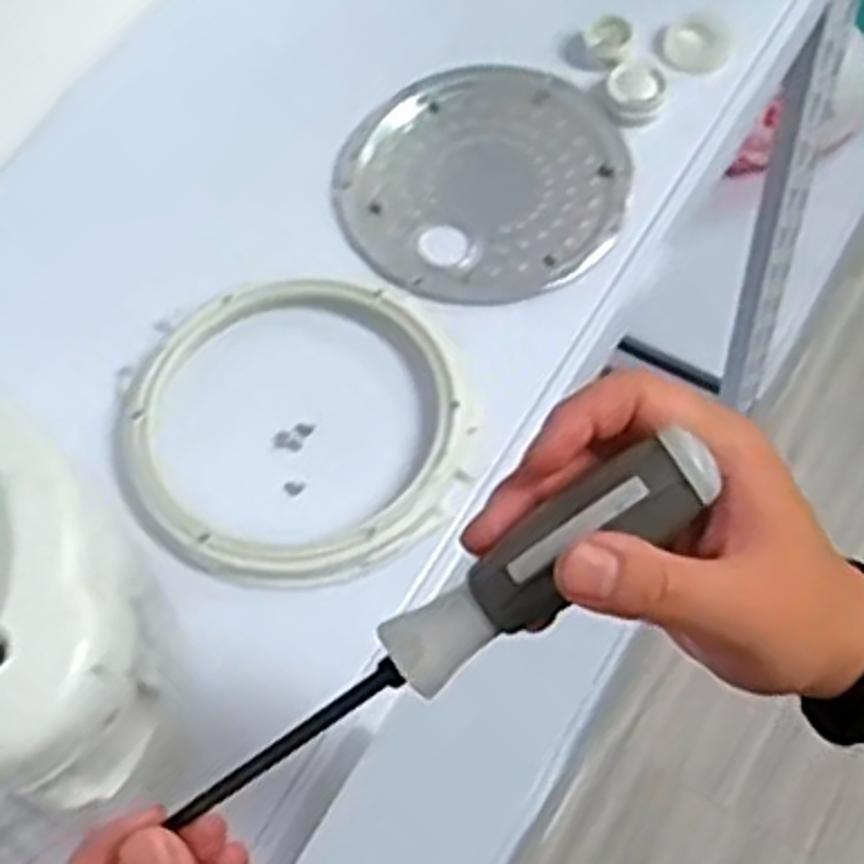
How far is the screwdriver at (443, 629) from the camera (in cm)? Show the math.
Edges: (165, 819), (714, 457)
True size across the line of sight ≈ 20.4 cm
Apparent size = √((714 - 165)² + (819 - 457)²) = 658 px
Focal length ≈ 1270 px
Depth = focal length · true size / apparent size = 1270 · 20.4 / 658 = 39.4 cm
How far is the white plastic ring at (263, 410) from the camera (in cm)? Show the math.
Edges: (113, 431), (476, 431)
True size across the line of sight ≈ 20.8 cm
Apparent size = 476 - 113 = 363 px
Depth = focal length · true size / apparent size = 1270 · 20.8 / 363 = 72.8 cm
